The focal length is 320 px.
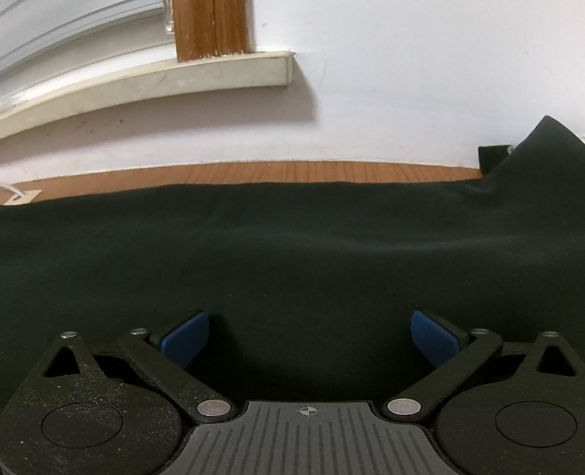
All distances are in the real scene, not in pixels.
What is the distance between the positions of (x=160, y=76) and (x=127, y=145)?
0.114 m

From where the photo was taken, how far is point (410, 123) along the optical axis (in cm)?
29.0

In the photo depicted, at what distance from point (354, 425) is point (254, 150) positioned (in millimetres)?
297

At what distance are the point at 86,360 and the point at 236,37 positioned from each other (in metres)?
0.262

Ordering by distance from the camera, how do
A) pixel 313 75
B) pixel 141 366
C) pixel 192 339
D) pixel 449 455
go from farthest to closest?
pixel 313 75 → pixel 192 339 → pixel 141 366 → pixel 449 455

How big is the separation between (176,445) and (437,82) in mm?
332

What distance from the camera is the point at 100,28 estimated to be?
28.0cm

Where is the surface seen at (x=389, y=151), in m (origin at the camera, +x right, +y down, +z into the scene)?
(0.097, -0.088, 0.308)

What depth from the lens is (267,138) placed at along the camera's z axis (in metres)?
0.311

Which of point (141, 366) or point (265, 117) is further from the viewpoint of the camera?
point (265, 117)

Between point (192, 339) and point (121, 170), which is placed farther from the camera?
point (121, 170)

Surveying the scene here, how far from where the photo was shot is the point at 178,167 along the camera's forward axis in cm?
32.7

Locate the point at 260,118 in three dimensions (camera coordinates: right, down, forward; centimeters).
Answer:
(-3.1, -11.6, 29.9)

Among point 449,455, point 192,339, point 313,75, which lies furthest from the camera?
point 313,75

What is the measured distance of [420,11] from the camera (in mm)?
230

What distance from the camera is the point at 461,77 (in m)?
0.263

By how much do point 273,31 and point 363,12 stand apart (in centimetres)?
8.3

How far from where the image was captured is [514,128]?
280 millimetres

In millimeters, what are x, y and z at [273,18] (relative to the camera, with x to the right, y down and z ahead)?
(-19, -195, 239)

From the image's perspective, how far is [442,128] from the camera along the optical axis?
29.0 cm

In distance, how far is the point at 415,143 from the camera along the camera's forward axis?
0.300 metres

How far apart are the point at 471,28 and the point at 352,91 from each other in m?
0.149

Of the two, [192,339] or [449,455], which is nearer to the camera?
[449,455]
